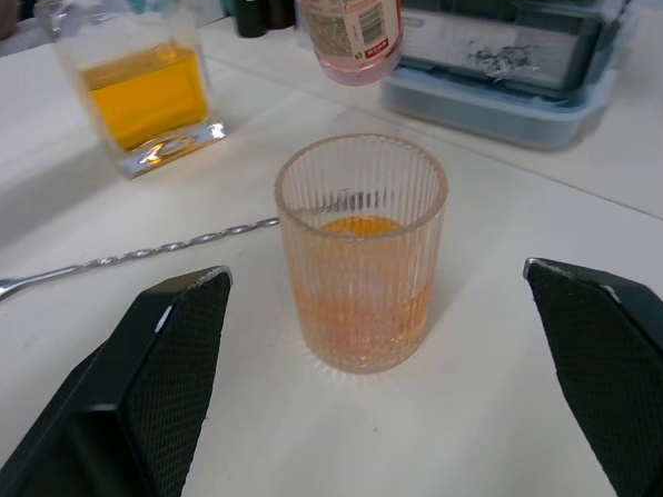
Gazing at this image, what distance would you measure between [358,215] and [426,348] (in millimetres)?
77

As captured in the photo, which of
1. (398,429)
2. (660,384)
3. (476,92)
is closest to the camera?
(660,384)

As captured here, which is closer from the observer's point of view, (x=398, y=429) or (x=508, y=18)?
(x=398, y=429)

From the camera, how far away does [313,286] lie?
0.184 m

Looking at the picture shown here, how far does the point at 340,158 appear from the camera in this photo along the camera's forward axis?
19.8 cm

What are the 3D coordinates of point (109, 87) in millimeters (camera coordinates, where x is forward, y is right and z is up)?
(297, -151, 110)

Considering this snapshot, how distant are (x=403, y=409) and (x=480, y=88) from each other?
0.254 m

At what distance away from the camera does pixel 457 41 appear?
332 mm

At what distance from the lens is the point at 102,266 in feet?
0.897

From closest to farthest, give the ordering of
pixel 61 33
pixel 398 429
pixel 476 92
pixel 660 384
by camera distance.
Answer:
1. pixel 660 384
2. pixel 398 429
3. pixel 61 33
4. pixel 476 92

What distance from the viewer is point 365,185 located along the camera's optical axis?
0.206 m

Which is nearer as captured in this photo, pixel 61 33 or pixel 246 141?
pixel 61 33

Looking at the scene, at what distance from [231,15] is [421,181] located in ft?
1.643

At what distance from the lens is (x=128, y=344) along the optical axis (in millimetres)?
64

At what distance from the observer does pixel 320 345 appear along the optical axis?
0.703ft

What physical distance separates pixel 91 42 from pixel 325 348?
24.8cm

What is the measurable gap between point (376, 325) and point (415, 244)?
0.044m

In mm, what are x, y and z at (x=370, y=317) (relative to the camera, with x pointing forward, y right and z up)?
(181, 16, -28)

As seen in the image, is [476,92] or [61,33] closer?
[61,33]

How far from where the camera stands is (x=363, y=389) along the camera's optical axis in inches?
8.33

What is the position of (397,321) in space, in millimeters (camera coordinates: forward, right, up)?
(186, 28, -31)

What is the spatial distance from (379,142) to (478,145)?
18.0 centimetres

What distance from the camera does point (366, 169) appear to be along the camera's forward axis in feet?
0.663
